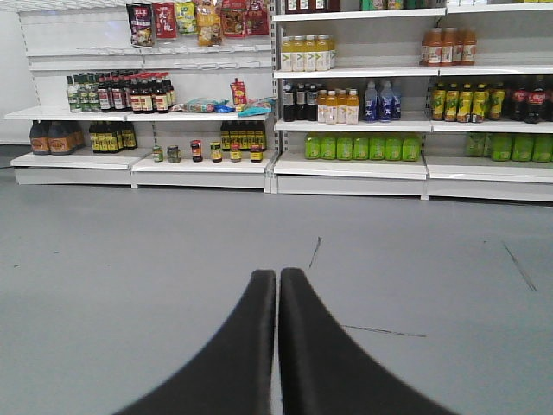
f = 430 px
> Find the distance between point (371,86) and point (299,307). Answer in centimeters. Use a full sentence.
The Euclidean distance from point (371,86) to point (299,307) measures 248.6 cm.
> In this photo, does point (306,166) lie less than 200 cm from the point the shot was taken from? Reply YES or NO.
NO
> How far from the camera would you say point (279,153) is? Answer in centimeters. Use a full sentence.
Point (279,153) has a depth from the camera of 286.7 cm.
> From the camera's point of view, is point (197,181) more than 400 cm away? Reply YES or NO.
NO
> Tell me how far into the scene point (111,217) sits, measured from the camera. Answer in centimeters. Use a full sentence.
The camera is separated from point (111,217) by 239.3 cm.
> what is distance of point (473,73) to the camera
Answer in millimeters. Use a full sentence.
Point (473,73) is at a depth of 2231 mm.
